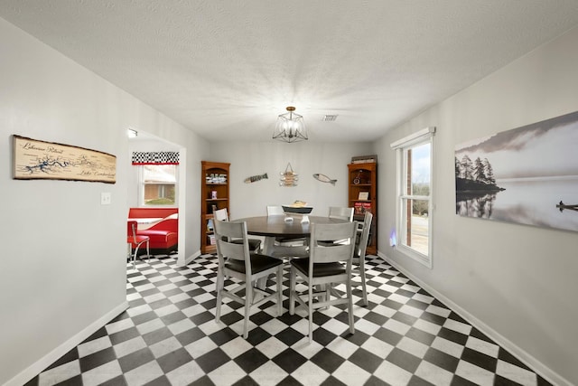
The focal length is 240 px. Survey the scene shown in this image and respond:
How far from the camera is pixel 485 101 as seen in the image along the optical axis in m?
2.21

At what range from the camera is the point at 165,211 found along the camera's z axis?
5.30m

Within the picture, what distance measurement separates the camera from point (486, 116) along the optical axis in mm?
2205

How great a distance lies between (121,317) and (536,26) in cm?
411

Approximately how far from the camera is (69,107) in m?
1.94

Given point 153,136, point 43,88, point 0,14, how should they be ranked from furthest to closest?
point 153,136 > point 43,88 > point 0,14

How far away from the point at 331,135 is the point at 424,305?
3.06m

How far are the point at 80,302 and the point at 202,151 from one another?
3303mm

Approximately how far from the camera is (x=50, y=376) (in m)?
1.64

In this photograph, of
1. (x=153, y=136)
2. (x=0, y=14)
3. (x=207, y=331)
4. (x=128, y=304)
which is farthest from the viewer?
(x=153, y=136)

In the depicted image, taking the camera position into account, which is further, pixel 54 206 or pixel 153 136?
pixel 153 136

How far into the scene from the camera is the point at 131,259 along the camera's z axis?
4332 mm

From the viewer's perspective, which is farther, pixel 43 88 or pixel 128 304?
pixel 128 304

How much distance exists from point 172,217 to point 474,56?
5.26 m

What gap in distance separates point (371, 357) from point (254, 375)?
35.1 inches

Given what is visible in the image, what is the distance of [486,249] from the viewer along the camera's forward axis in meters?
2.22

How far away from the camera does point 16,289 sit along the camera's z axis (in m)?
1.59

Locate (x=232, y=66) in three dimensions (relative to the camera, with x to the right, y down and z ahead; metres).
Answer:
(-0.48, -1.08, 2.05)

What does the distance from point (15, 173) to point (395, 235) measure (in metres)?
4.46

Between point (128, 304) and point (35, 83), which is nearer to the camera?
point (35, 83)

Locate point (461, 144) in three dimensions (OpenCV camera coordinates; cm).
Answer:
(177, -50, 247)

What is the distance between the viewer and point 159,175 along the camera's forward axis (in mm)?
5547

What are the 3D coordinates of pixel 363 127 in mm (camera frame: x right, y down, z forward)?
(1247, -1088, 4023)
